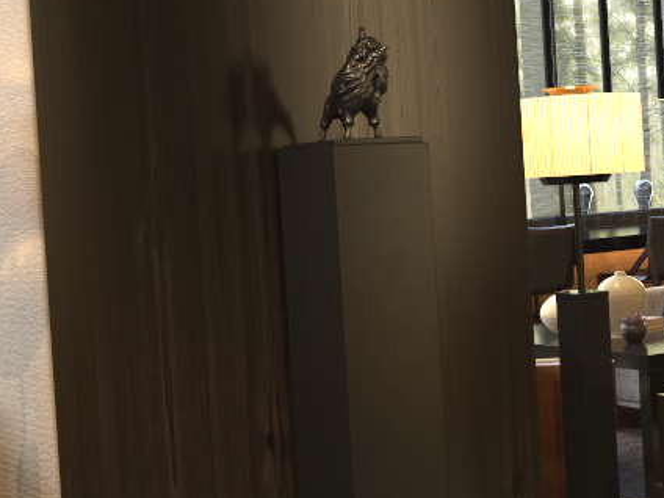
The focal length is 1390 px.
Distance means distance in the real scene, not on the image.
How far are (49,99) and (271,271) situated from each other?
630mm

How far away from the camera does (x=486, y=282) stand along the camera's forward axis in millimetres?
3421

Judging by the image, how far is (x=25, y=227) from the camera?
9.85 feet

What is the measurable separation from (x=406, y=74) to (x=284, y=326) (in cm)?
68

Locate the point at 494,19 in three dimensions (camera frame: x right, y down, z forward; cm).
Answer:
(40, -57, 343)

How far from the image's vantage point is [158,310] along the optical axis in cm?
297

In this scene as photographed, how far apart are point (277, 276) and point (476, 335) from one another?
0.58 meters

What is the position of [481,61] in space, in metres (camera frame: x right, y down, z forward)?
(0.37, -0.46, 3.41)

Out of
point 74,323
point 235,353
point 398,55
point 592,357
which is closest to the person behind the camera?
point 74,323

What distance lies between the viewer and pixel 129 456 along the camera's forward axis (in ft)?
9.63

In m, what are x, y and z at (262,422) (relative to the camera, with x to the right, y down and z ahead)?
(-0.15, 0.38, 3.10)

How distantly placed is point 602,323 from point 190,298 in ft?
4.14

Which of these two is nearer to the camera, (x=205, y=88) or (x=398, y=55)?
(x=205, y=88)

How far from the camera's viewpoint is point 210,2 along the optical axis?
3025 millimetres

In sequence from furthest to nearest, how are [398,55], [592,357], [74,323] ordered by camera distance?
[592,357] > [398,55] > [74,323]

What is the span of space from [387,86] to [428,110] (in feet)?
1.29

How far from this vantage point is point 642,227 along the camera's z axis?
31.8 ft

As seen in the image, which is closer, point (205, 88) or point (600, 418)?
point (205, 88)

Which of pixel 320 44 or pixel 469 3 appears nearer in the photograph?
pixel 320 44

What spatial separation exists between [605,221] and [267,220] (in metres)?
8.00

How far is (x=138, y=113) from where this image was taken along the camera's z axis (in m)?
2.94

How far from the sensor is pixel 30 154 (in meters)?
2.95

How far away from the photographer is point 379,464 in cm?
291
